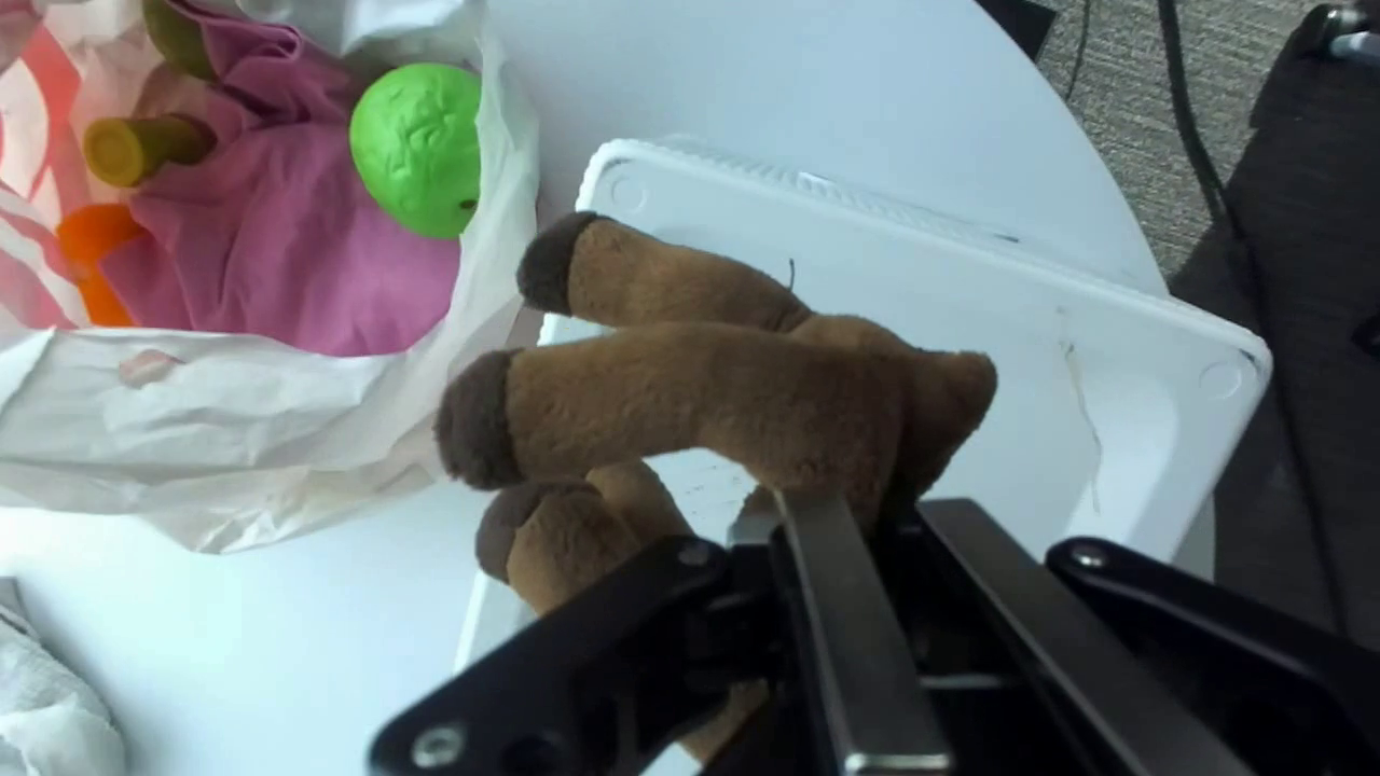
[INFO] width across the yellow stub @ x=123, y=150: 3 centimetres
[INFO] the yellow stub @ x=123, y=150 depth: 45 centimetres
